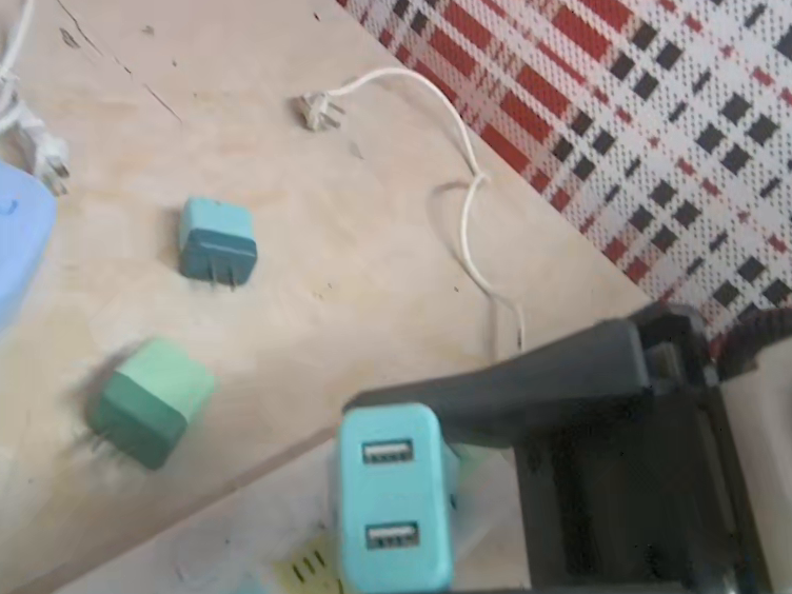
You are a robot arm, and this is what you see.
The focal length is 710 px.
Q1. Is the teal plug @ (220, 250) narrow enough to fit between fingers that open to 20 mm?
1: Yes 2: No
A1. 2

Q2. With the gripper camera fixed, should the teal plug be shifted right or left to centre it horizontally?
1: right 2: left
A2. 1

